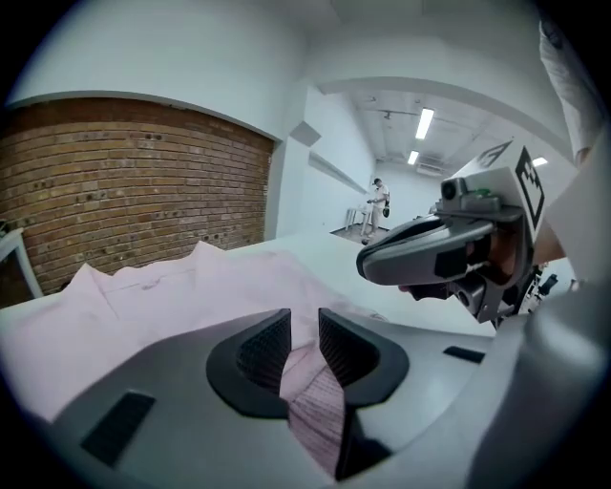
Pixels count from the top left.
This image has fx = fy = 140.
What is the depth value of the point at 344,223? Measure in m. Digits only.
4.30
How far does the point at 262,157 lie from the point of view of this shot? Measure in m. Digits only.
1.33
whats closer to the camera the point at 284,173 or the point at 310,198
point at 284,173
